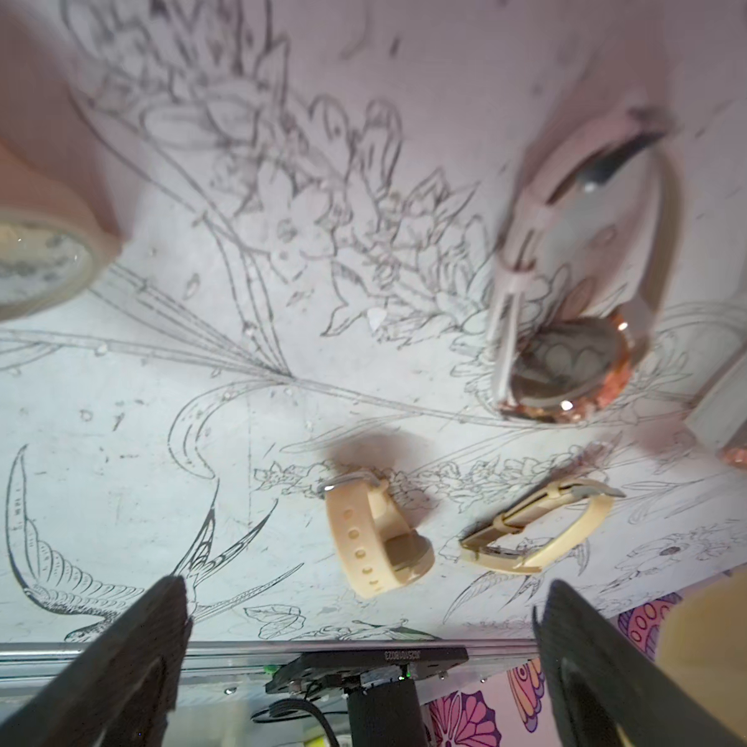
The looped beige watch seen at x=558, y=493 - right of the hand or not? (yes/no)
Yes

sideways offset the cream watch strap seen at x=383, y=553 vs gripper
Right by 0.2 inches

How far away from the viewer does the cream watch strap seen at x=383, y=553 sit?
Roughly 5.0 inches

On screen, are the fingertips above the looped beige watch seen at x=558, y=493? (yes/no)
No

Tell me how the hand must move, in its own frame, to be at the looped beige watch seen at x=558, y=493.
Right by 3.3 inches, then down by 1.6 inches, then forward by 3.0 inches

